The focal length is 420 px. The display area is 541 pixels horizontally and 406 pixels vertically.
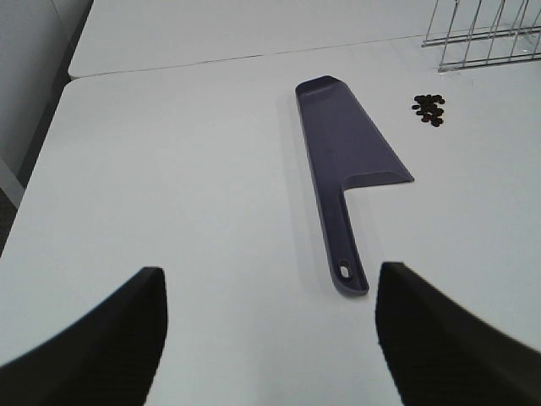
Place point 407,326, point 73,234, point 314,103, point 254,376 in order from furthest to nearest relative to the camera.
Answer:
1. point 314,103
2. point 73,234
3. point 254,376
4. point 407,326

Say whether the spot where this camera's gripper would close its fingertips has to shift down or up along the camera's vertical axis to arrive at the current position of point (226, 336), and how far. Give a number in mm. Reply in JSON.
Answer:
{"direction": "down", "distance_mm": 102}

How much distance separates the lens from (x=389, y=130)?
1.756ft

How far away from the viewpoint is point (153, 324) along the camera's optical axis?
0.353 ft

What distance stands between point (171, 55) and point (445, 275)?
1.708 feet

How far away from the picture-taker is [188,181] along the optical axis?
0.50 meters

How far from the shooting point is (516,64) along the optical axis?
0.61m

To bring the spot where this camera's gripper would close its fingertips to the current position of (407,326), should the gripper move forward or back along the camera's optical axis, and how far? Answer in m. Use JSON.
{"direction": "back", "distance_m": 0.022}

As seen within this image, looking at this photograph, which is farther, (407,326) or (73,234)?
(73,234)

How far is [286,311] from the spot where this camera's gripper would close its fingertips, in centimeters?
27.6

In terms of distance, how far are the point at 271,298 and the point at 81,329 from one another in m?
0.32

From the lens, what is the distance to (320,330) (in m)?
0.37

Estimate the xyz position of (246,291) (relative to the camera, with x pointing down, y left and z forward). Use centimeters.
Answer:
(10.2, 2.2, 39.9)

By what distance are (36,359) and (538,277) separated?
0.44 m

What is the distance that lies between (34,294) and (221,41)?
1.558 feet

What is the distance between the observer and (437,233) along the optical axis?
0.43 metres

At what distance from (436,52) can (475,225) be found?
0.32 metres

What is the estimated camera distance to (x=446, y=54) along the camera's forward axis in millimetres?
636

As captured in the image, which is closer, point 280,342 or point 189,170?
point 280,342

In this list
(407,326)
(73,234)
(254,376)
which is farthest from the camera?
(73,234)

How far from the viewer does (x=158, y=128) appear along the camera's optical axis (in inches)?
22.16

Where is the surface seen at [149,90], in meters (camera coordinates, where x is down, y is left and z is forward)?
(-0.139, 0.177, 0.620)

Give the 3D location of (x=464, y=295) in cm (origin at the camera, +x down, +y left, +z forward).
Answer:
(10.1, -17.8, 38.4)

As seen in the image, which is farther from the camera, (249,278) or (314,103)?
(314,103)

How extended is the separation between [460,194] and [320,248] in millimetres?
170

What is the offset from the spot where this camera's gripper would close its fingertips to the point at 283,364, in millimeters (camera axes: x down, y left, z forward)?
(119, -12, 231)

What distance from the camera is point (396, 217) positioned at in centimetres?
44.6
